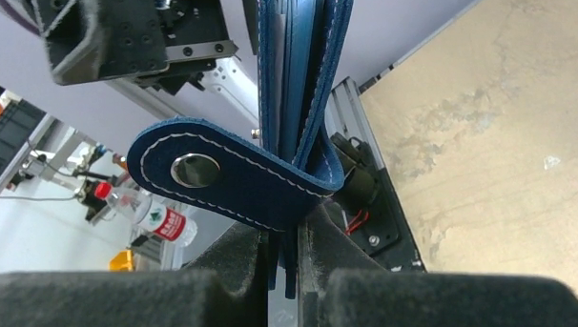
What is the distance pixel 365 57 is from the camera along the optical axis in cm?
79.4

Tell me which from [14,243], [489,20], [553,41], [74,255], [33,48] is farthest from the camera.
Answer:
[74,255]

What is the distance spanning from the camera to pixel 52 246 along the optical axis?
268.2cm

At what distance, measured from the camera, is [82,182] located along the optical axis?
1.558m

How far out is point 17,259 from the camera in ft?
8.165

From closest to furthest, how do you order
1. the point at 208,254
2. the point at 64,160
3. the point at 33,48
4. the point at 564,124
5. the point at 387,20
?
the point at 208,254 < the point at 564,124 < the point at 387,20 < the point at 33,48 < the point at 64,160

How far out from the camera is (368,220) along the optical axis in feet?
1.932

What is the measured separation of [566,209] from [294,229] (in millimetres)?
421

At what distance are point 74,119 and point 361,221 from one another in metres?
0.746

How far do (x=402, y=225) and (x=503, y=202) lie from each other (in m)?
0.128

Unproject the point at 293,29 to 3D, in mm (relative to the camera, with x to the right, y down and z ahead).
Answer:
(1, -32, 97)

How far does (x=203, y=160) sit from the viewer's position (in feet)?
0.273

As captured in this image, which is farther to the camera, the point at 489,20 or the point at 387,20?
the point at 387,20

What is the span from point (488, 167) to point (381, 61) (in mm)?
365

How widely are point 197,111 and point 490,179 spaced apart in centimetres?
55.9

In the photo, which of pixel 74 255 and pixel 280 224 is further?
pixel 74 255

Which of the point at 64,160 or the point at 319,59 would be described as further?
the point at 64,160

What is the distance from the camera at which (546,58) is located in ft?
1.716

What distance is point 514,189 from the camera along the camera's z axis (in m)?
0.467

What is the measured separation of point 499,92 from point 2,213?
292.2cm

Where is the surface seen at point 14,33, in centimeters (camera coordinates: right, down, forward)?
(-54.4, -25.7, 80.6)

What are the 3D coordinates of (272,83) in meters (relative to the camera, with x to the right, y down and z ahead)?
(-0.004, -0.020, 0.101)

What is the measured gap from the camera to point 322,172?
10.6cm
